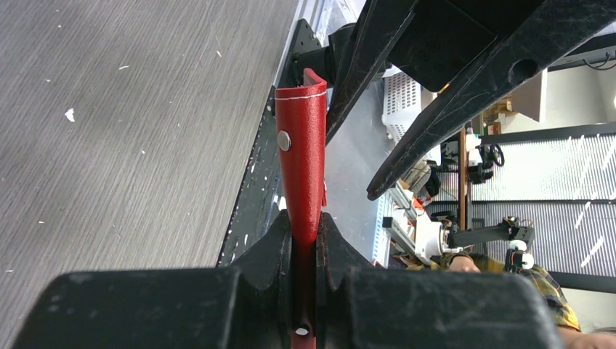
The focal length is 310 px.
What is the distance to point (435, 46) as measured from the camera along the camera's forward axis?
0.16 metres

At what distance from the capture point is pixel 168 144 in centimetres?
31.5

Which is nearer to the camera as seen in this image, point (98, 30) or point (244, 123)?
point (98, 30)

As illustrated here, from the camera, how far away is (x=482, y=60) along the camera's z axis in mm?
121

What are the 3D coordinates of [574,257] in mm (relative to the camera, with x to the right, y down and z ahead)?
(2600, 796, 3030)

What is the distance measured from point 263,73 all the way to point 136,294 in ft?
1.47

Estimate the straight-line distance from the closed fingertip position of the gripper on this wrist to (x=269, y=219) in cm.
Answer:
29.9

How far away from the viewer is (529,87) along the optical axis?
3.010 feet

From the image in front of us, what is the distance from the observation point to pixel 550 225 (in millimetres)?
3189

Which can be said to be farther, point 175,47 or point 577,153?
point 577,153

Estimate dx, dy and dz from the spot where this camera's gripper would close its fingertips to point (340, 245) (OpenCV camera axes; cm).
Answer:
(1.3, 0.3, -5.3)

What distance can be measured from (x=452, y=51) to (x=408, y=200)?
84.5cm

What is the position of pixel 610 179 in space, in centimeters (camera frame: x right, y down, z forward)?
(303.4, 3.8, 311.6)

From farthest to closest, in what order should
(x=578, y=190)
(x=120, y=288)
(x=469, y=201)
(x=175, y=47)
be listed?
(x=578, y=190)
(x=469, y=201)
(x=175, y=47)
(x=120, y=288)

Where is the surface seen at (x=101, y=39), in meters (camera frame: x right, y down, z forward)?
(-0.176, -0.116, 0.264)

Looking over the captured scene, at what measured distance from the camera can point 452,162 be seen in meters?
3.30

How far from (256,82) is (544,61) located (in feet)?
1.21

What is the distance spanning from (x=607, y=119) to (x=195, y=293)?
15.103ft

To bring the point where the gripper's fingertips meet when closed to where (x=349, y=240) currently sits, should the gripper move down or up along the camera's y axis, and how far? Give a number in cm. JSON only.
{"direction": "down", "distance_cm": 11.7}

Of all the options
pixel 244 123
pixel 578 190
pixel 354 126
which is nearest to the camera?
pixel 244 123

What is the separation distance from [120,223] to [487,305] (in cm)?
30.2

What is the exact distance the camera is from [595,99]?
3.37 metres

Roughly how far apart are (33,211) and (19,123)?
0.202 ft

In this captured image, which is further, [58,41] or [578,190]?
[578,190]

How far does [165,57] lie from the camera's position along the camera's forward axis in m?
0.32

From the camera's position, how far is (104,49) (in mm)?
266

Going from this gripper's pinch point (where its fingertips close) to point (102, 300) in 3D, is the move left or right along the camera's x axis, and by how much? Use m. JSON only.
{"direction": "left", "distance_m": 0.017}
